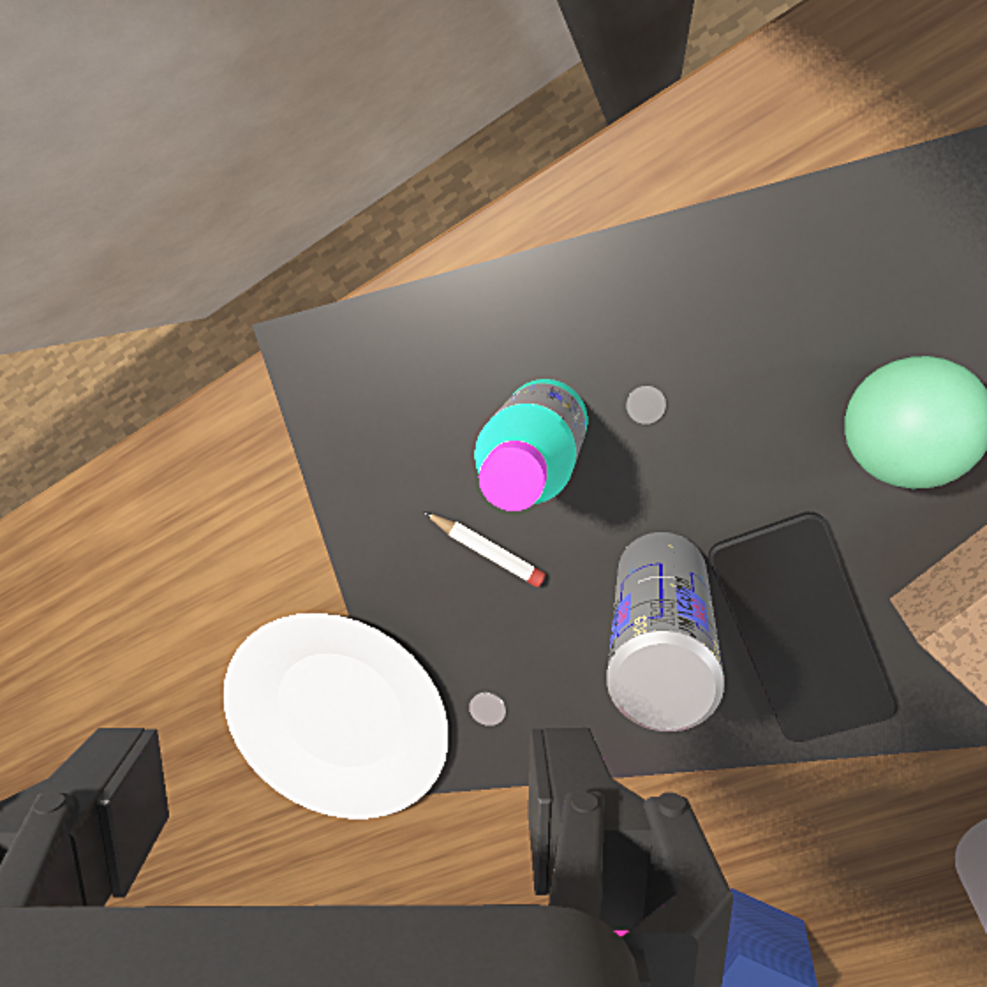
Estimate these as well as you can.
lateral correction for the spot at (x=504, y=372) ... right
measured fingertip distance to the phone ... 37.3 centimetres
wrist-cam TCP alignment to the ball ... 23.4 centimetres to the right, 2.6 centimetres up
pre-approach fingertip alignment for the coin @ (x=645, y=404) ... 12.4 centimetres to the right, 1.7 centimetres up
